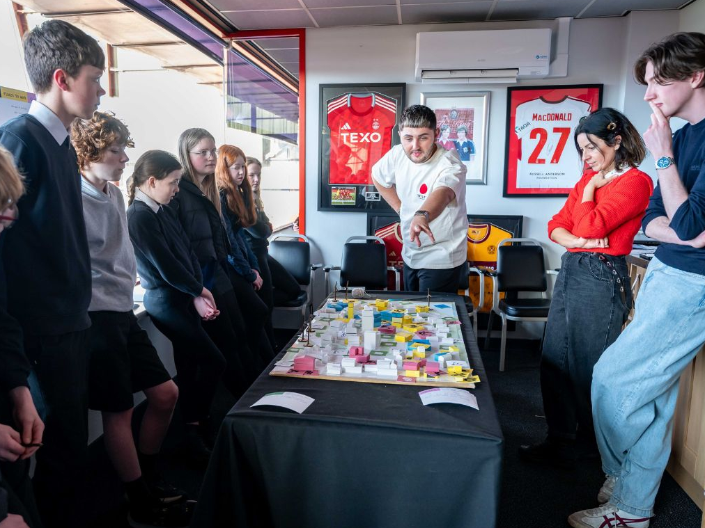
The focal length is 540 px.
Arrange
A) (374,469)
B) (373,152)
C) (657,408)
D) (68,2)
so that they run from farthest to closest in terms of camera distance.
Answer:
(373,152) > (68,2) > (657,408) > (374,469)

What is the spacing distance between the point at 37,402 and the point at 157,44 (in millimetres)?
3402

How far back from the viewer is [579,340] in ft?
7.63

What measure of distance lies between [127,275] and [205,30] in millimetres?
3019

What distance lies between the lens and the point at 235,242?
121 inches

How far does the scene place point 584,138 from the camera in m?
2.29

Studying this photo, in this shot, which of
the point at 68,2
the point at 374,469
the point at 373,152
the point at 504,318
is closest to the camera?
the point at 374,469

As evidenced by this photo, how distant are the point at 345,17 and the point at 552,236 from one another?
265cm

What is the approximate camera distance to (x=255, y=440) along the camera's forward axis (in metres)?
1.32

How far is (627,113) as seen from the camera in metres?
4.20

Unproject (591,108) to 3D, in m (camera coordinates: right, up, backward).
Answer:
(1.84, 1.20, -4.29)

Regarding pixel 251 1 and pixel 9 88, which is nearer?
pixel 9 88

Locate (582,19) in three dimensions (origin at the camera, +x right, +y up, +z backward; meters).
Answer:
(1.74, 1.86, -4.25)

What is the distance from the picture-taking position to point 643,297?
1956 millimetres

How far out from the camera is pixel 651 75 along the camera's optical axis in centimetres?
179

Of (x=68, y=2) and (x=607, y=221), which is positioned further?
(x=68, y=2)

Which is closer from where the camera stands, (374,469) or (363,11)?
(374,469)

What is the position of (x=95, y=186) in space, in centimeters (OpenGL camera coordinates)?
(-88, 27, -181)

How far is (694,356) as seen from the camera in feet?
6.73

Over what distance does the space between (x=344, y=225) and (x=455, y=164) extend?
1812 mm

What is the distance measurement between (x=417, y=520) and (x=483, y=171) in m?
3.54

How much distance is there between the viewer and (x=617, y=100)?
4.28 metres

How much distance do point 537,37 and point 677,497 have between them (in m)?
3.24
